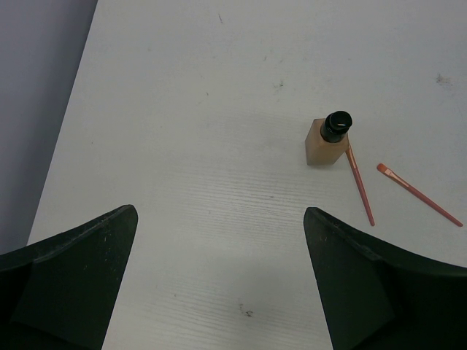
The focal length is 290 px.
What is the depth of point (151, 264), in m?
0.329
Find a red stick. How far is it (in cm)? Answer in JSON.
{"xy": [381, 168], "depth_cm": 32.3}
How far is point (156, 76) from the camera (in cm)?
38.4
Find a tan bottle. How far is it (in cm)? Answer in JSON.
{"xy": [326, 142], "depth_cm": 26.8}
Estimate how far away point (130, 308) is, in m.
0.321
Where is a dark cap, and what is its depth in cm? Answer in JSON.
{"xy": [336, 125], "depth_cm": 24.4}
